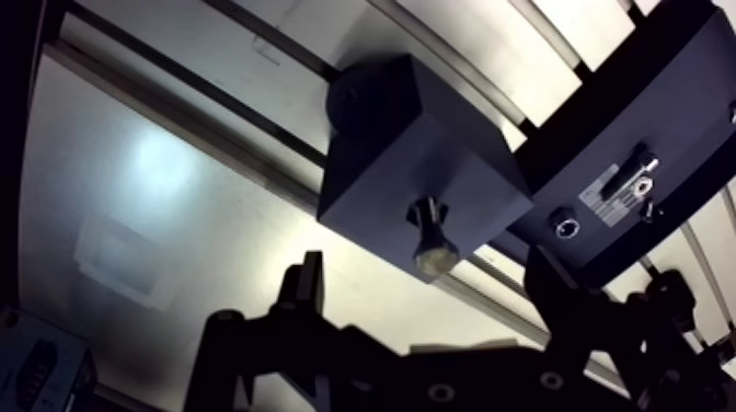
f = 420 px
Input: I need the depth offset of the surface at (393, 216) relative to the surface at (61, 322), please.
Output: -204 millimeters, approximately.
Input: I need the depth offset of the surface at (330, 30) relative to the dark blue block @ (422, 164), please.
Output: 30 millimeters, approximately.
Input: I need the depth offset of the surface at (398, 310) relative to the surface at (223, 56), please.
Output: 124 millimeters, approximately.
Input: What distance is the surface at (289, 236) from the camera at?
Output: 286 millimeters.
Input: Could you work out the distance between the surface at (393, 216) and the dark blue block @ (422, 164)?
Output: It's about 31 millimeters.
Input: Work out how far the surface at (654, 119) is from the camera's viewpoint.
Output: Estimated at 215 millimeters.
